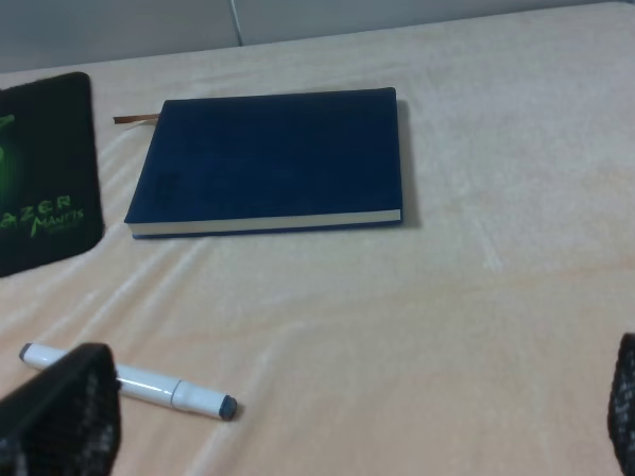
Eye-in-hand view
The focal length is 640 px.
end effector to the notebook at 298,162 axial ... 40.1 centimetres
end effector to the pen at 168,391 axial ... 22.6 centimetres
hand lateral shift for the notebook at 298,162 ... Left: 2.5 centimetres
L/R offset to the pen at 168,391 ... Left: 10.0 centimetres
